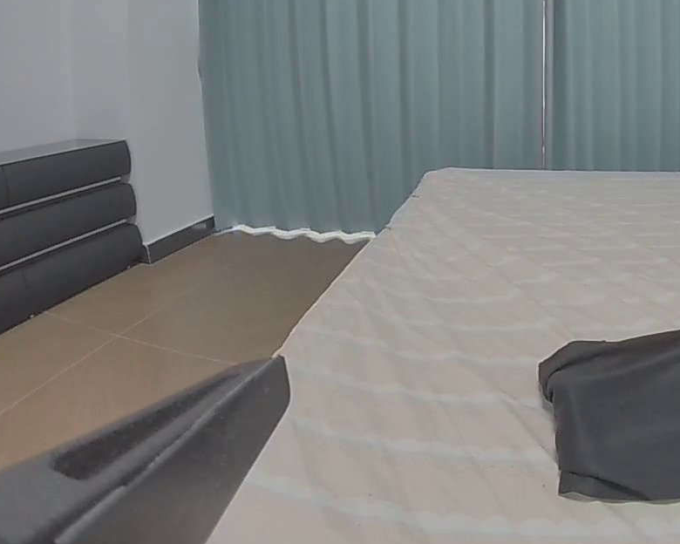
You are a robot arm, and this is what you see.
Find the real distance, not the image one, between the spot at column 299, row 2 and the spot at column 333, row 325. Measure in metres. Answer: 1.804 metres
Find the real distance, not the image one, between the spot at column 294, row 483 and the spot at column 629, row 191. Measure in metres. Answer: 1.180 metres
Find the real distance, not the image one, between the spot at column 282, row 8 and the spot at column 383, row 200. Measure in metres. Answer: 1.019 metres
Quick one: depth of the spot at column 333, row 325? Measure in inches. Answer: 24.4 inches
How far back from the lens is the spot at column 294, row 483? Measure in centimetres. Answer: 39.0 centimetres
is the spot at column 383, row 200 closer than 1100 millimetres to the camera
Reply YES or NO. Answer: NO
